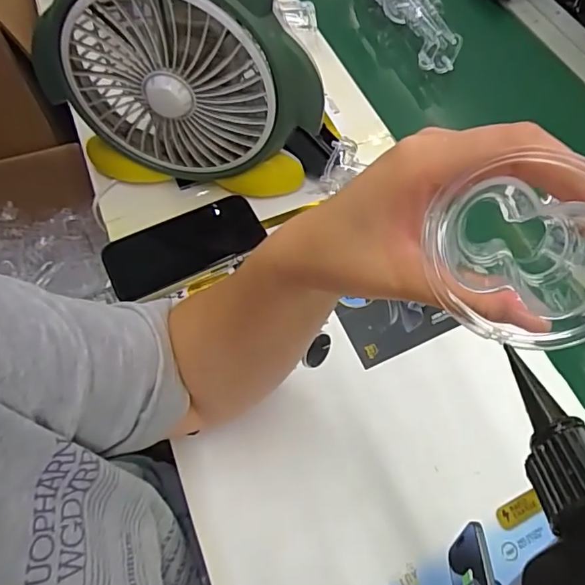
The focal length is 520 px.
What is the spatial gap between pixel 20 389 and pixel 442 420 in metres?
0.317

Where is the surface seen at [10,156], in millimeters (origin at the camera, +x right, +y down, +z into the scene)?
(-395, -196, 796)

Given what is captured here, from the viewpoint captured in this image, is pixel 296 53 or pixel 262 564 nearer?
pixel 262 564

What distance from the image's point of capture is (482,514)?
0.403m

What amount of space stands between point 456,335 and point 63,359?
1.083 ft

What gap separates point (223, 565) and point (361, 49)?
700 millimetres

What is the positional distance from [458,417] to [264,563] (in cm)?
19.5

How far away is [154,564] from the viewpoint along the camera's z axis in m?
0.367

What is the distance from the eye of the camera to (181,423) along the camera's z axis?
405 mm

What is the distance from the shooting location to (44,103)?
75.2 centimetres

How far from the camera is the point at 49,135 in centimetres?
78.4

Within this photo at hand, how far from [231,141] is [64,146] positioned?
395 mm

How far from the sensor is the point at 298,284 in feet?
0.811

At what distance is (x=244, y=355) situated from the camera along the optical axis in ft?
1.154

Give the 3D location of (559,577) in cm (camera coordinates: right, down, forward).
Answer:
(6.6, 7.0, 12.1)

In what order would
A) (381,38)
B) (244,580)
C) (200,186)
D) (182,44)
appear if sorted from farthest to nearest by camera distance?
1. (381,38)
2. (200,186)
3. (182,44)
4. (244,580)

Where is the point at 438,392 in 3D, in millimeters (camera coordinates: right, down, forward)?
(134, 91, 458)

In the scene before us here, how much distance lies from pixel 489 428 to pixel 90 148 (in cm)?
48.6

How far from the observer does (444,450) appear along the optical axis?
43.1cm

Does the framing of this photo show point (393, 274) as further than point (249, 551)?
No

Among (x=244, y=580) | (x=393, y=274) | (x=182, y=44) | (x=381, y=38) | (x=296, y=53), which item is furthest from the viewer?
(x=381, y=38)

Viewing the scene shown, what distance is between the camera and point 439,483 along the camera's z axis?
1.369 ft

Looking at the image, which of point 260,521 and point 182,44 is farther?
point 182,44
